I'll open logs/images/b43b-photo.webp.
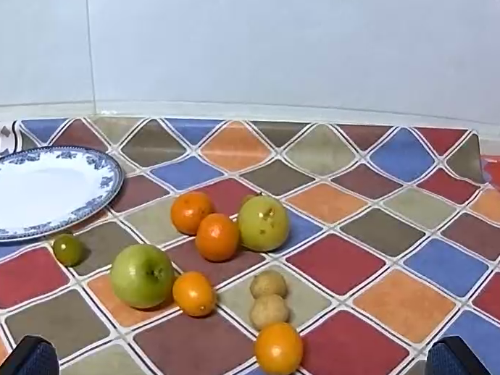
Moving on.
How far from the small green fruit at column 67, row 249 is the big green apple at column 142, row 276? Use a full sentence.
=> Between the big green apple at column 142, row 276 and the small green fruit at column 67, row 249, the distance is 96 millimeters.
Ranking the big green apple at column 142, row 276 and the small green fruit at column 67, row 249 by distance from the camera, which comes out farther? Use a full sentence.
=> In this photo, of the big green apple at column 142, row 276 and the small green fruit at column 67, row 249, the more distant one is the small green fruit.
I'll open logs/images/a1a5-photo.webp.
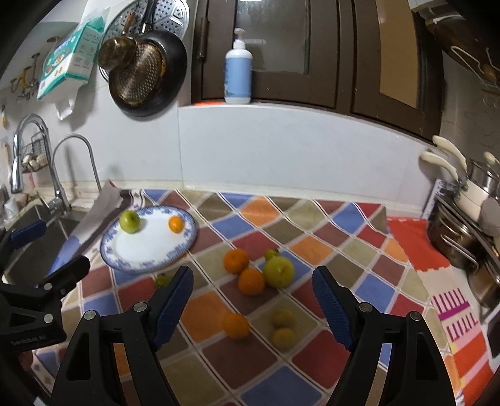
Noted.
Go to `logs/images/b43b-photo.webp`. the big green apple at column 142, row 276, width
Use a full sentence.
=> Measured across, the big green apple at column 142, row 276 comes to 49 millimeters.
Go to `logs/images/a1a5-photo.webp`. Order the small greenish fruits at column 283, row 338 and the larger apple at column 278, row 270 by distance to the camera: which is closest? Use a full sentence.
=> The nearer to the camera, of the small greenish fruits at column 283, row 338 and the larger apple at column 278, row 270, is the small greenish fruits.
